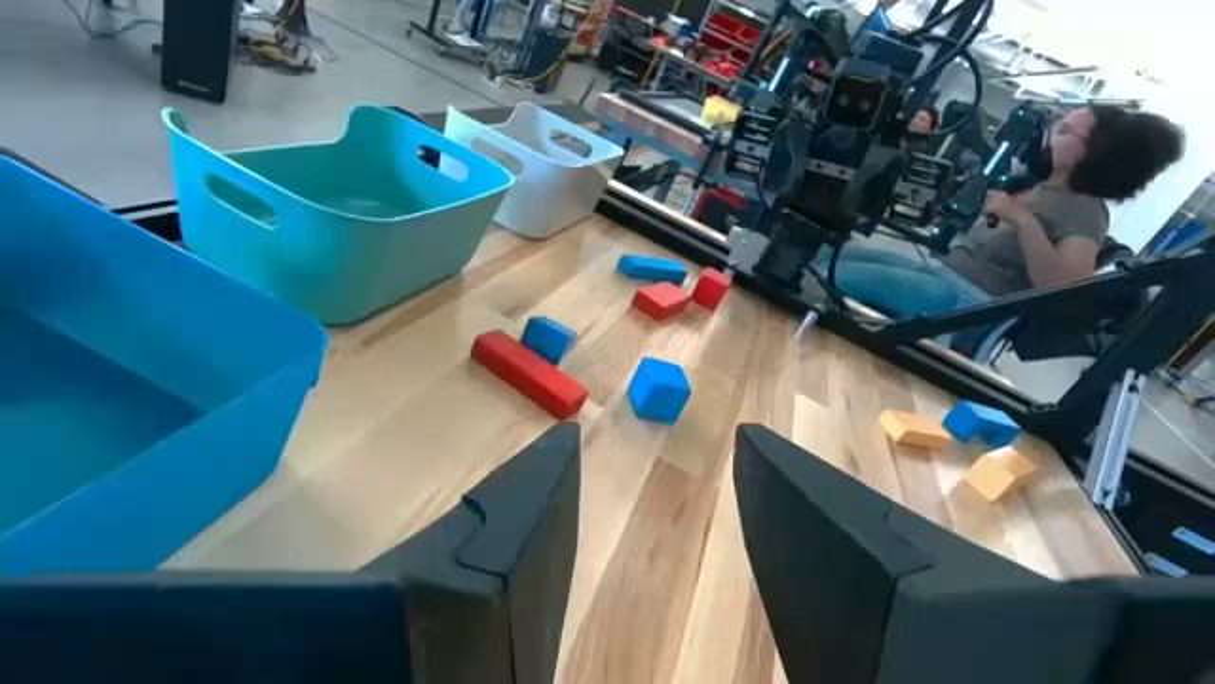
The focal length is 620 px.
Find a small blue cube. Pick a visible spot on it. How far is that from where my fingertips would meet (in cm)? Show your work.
Where the fingertips would meet: at (668, 455), depth: about 11.0 cm
Small blue cube: at (659, 390), depth: about 39.9 cm
Forward = object depth - fingertip depth = 39.9 - 11.0 = 28.9 cm
Right of the fingertips: about 2.1 cm
Down from the fingertips: about 0.8 cm
Total distance = sqrt(forward^2 + right^2 + down^2) = sqrt(28.9^2 + 2.1^2 + 0.8^2) = 29.0 cm
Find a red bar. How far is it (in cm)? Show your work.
Position in the image: (513, 361)
Opposite edges: (477, 336), (580, 409)
Size in pixels = sqrt((580 - 477)^2 + (409 - 336)^2) = 126 px
Physical size: about 7.9 cm
Distance = focal length * physical size / size in pixels = 620 * 7.9 / 126 = 38.9 cm
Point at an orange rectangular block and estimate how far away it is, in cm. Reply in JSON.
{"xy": [914, 430], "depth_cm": 53.4}
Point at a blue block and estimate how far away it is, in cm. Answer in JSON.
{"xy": [655, 268], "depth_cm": 62.1}
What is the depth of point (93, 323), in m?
0.270
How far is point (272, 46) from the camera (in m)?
3.600
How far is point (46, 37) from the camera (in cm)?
272.3
